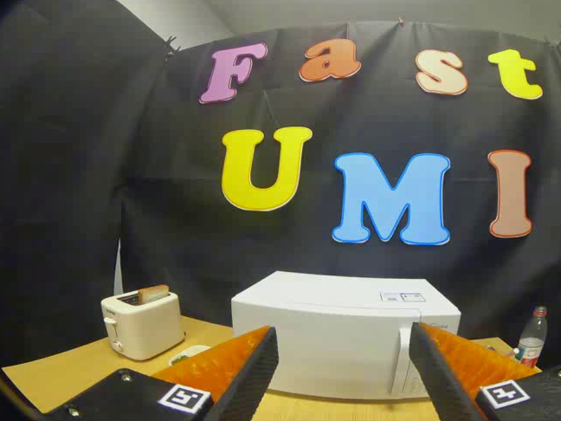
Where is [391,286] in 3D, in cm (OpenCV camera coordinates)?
(24.1, 19.5, 57.4)

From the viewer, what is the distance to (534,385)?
4.5cm

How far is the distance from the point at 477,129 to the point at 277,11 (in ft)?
6.367

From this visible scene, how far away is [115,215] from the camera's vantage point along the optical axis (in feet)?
3.273

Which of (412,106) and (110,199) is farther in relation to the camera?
(110,199)

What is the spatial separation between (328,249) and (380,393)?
1.565 ft

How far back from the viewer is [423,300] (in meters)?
0.449

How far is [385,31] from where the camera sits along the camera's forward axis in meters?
0.833

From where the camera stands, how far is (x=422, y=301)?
0.444 meters

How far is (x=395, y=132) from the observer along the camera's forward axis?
771mm

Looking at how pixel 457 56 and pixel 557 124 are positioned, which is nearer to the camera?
pixel 557 124

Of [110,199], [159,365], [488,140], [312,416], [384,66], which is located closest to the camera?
[312,416]

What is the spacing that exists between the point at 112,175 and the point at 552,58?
185.1cm

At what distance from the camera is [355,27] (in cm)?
87.8

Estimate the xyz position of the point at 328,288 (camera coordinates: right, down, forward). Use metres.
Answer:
(0.096, 0.189, 0.568)

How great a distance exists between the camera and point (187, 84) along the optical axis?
1.064 m

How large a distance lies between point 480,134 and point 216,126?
2.917ft

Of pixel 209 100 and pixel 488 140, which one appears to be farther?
pixel 209 100

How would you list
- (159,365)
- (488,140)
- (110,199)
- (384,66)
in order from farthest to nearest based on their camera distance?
(110,199)
(384,66)
(488,140)
(159,365)

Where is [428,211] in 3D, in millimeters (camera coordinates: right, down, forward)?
(405, 3, 709)

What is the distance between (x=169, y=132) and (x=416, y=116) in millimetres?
905

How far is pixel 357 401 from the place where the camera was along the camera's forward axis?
41.0cm

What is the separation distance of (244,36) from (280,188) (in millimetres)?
842
